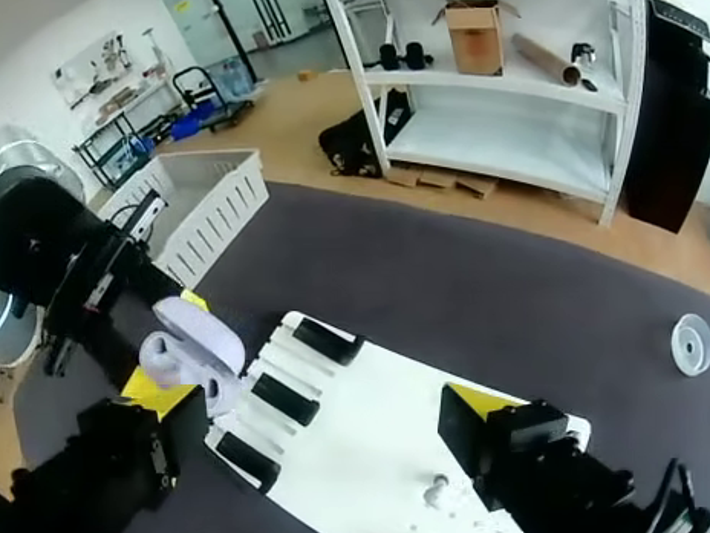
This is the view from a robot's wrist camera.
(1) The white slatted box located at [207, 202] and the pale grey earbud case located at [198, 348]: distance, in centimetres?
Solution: Roughly 29.4 cm in a straight line.
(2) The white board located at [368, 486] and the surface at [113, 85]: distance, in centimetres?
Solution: Roughly 464.8 cm in a straight line.
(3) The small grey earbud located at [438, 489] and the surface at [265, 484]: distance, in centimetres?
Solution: Roughly 11.7 cm in a straight line.
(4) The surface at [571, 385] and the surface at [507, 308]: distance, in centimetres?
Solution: Roughly 9.2 cm in a straight line.
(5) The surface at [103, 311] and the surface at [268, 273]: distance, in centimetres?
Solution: Roughly 22.4 cm in a straight line.
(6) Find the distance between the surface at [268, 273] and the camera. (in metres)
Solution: Depth: 0.367 m.
